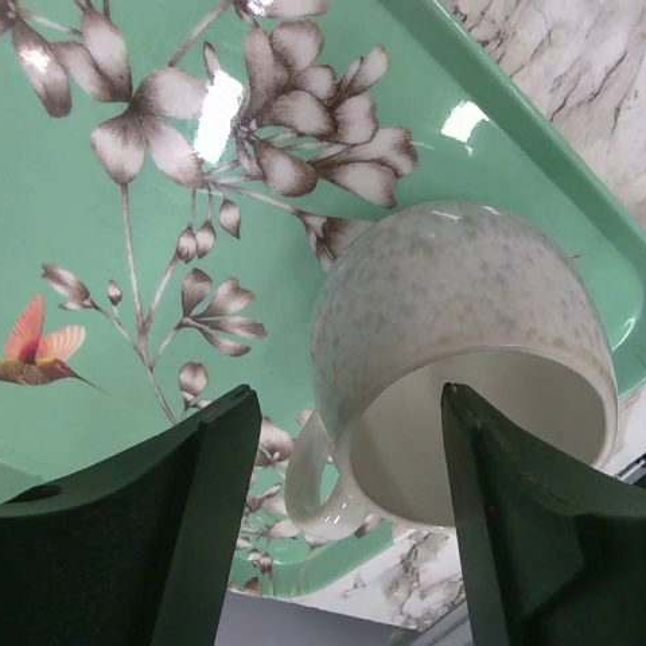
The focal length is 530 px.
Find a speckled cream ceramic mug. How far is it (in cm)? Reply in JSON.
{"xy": [452, 290], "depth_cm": 13.5}
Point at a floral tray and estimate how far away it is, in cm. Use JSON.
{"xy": [159, 175], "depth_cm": 18.4}
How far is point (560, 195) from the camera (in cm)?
19.4
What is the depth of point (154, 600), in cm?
7.8
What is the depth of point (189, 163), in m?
0.181
